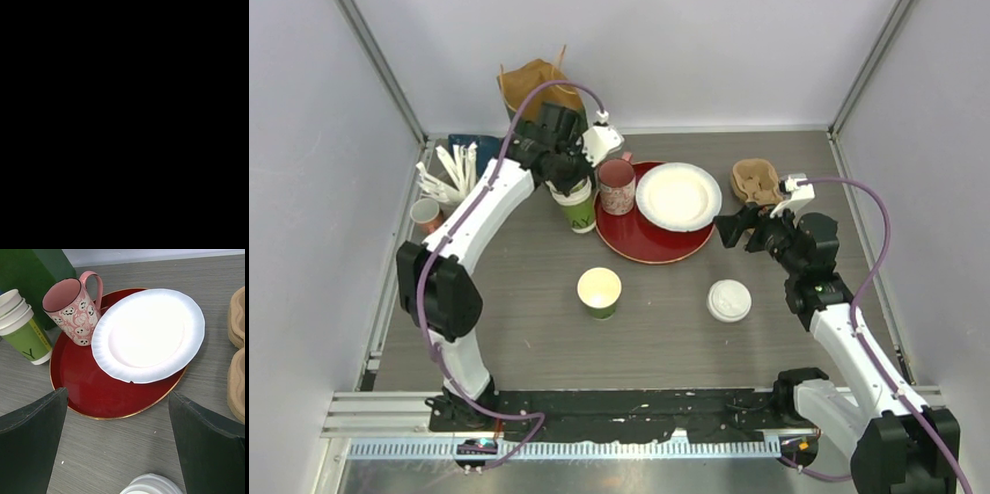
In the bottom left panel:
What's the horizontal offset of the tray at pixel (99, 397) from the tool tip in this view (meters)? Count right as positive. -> -0.038
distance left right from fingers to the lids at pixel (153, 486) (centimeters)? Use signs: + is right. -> +4.4
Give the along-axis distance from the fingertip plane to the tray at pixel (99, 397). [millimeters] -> 124
